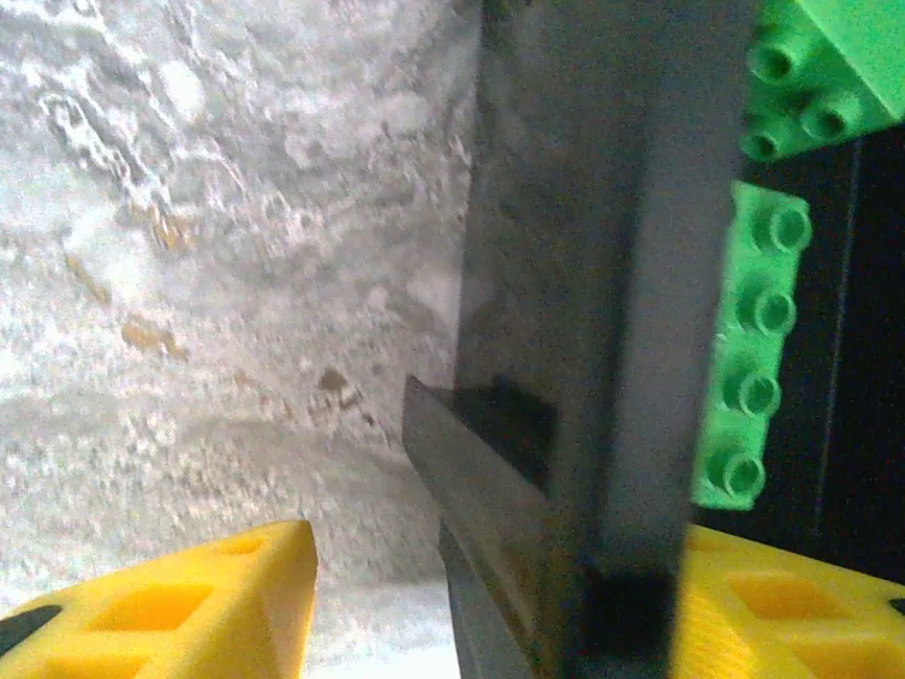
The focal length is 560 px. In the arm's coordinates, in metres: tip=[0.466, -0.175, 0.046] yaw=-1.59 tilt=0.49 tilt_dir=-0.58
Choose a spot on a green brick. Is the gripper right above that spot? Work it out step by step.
Green brick: at (771, 227)
Going straight down, the gripper lands at: (433, 501)
Gap right in the image: about 0.060 m
Gap up in the image: about 0.056 m
Image right, in the arm's axes = (cos(yaw), sin(yaw)) = (cos(-1.59), sin(-1.59)) = (-0.019, -1.000)
Image up, in the arm's axes = (-sin(yaw), cos(yaw)) = (1.000, -0.019)
Move = gap right * image right + gap up * image up = 0.060 * (-0.019, -1.000) + 0.056 * (1.000, -0.019) = (0.055, -0.061) m
Target = tip + move = (0.466, -0.175) + (0.055, -0.061) = (0.521, -0.236) m
Distance to move = sqrt(0.055^2 + (-0.061)^2) = 0.082 m
Lined up (within 0.02 m)? 0.082 >= 0.02, so no
